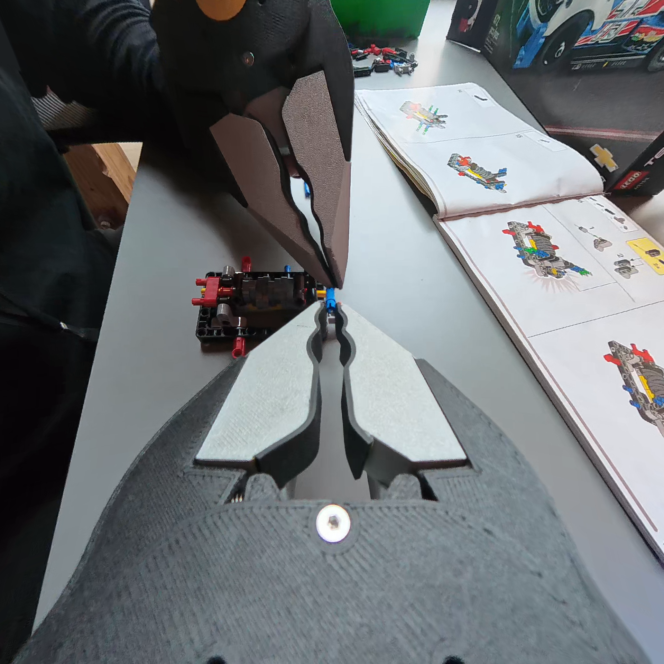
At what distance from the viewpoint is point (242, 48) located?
0.129m

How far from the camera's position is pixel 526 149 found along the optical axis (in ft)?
1.041

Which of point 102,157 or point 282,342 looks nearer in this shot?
point 282,342

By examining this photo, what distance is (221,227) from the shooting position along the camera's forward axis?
248mm

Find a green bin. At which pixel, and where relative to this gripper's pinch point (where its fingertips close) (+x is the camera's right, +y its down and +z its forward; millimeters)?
[380,18], offset (81, -501, 304)

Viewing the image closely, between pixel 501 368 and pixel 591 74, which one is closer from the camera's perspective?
pixel 501 368

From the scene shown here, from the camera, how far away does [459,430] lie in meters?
0.072

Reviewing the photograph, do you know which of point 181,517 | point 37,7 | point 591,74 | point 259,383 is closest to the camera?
point 181,517

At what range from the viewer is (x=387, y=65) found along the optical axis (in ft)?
1.357

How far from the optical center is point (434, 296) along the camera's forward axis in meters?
0.223

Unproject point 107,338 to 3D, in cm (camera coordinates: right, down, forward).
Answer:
(-15.4, 0.4, 19.1)

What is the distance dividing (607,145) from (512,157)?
87 millimetres

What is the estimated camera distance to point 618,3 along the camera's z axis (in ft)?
0.903

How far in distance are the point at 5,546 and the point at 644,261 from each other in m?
0.568

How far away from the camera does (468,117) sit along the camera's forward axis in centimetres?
35.9

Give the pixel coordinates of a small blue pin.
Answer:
[330,296]

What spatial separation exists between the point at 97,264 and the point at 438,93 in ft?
1.562

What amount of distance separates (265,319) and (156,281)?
9.7cm

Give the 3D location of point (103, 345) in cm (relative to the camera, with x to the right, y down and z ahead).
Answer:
(-15.5, 0.9, 18.8)
